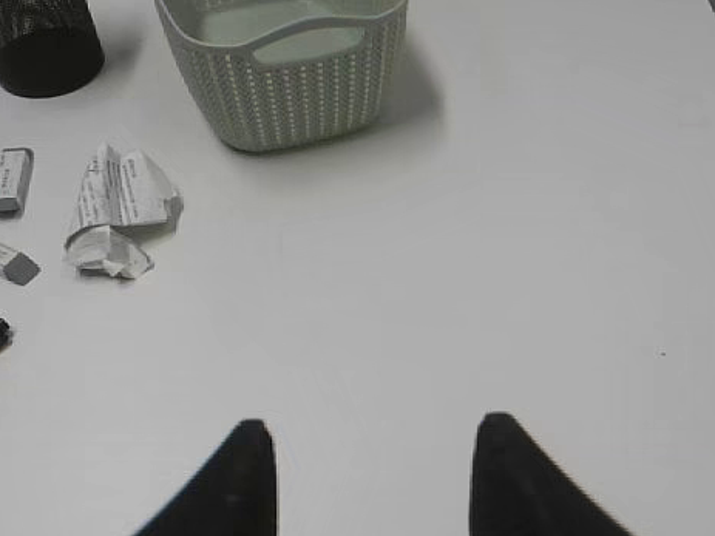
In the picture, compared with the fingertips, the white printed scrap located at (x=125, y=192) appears higher.
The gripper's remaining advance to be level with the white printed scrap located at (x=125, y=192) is 34.3 centimetres.
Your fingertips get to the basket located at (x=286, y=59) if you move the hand 5.0 centimetres to the left, 2.3 centimetres up and 40.8 centimetres forward.
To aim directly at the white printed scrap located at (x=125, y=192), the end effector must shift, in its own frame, down.
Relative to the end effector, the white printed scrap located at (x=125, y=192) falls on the left.
